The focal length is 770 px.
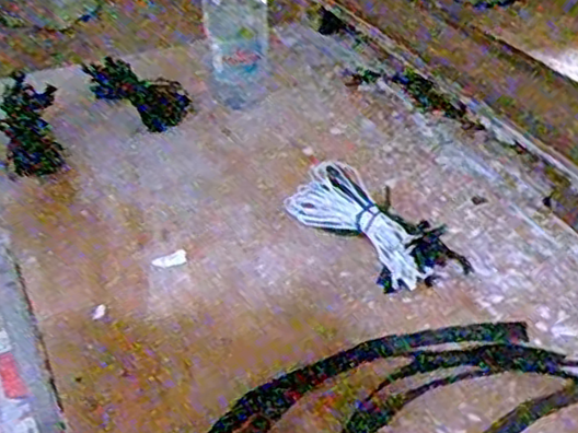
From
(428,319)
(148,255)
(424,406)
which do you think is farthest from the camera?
(148,255)

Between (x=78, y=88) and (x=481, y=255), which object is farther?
(x=78, y=88)

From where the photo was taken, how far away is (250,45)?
851 mm

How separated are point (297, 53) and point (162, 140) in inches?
8.66

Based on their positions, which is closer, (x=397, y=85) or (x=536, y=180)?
(x=536, y=180)

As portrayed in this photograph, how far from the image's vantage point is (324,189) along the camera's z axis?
0.639 m

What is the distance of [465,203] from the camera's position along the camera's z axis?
0.716 meters

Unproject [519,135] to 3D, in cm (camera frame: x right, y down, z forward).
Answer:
(22.4, -7.9, 75.2)

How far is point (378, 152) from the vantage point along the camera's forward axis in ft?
2.550

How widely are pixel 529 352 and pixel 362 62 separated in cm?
51.4

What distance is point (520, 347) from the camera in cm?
55.6

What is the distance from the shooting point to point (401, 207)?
0.724m

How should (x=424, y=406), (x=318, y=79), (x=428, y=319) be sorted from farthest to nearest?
1. (x=318, y=79)
2. (x=428, y=319)
3. (x=424, y=406)

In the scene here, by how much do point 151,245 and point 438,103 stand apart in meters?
0.354

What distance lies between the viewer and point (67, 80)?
32.90 inches

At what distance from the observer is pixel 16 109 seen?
766 mm

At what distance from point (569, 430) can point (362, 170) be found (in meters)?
0.330

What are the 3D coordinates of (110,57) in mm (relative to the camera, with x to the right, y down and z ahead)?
(-192, -171, 831)

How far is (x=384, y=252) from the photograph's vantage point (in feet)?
1.999

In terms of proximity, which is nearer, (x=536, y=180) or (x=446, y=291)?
(x=446, y=291)

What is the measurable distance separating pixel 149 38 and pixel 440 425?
1.680 ft

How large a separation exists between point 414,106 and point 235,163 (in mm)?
209

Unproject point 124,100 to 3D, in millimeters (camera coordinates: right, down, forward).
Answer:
(-178, -126, 838)
